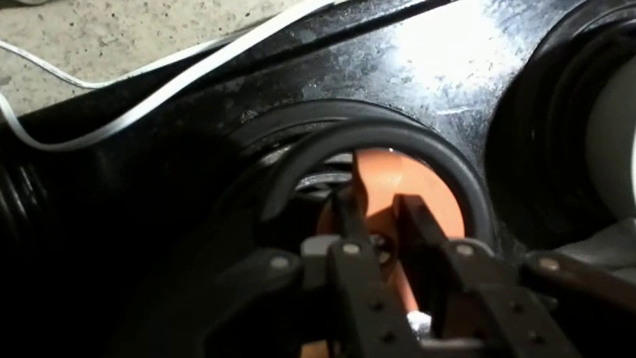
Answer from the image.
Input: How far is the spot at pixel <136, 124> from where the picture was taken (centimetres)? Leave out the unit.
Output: 31.9
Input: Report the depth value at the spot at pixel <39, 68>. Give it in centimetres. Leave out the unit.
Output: 34.4
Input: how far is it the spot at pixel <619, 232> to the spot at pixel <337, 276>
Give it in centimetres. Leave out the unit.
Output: 31.1
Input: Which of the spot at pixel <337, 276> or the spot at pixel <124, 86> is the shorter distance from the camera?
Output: spot at pixel <337, 276>
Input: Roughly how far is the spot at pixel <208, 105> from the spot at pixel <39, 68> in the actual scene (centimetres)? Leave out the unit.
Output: 13.0
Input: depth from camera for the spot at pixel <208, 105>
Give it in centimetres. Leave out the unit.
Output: 32.4
